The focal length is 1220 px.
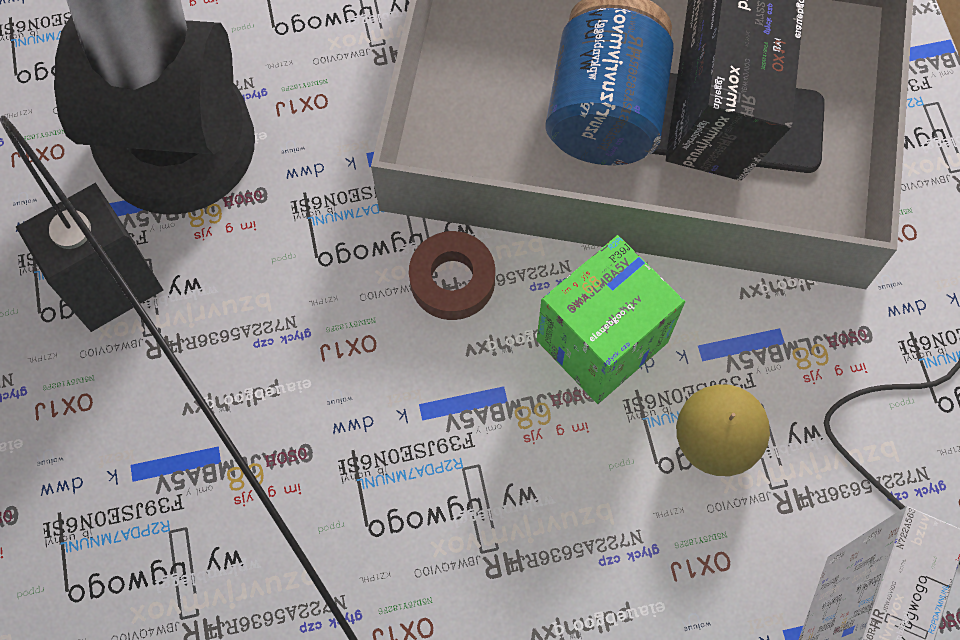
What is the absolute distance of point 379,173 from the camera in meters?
0.899

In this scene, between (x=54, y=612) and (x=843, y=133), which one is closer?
(x=54, y=612)

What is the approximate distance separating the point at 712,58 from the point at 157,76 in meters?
0.395

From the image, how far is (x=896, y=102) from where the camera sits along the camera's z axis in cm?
91.8

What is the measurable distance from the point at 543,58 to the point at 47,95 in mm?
406

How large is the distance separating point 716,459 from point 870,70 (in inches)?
14.70

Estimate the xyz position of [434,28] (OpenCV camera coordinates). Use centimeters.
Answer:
(-3.8, -24.2, 101.5)

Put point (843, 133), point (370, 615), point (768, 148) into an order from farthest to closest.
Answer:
point (843, 133)
point (768, 148)
point (370, 615)

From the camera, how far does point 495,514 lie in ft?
2.873

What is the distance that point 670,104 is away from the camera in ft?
3.215

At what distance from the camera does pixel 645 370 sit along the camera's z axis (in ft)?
2.996

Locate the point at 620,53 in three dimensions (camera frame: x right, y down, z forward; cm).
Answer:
(10.4, -19.6, 90.2)

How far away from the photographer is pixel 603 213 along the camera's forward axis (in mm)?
894

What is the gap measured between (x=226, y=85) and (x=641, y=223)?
326 mm

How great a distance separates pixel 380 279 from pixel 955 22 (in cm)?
107.4

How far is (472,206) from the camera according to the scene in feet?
3.027

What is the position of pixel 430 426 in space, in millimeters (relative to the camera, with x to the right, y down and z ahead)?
(-36, 78, 899)

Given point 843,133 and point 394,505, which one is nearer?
point 394,505

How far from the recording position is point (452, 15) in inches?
40.14

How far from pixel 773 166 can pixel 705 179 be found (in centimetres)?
5.4

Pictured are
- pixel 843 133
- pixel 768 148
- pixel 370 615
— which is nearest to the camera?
pixel 370 615

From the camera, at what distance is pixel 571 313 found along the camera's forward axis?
836mm

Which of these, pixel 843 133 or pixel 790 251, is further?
pixel 843 133
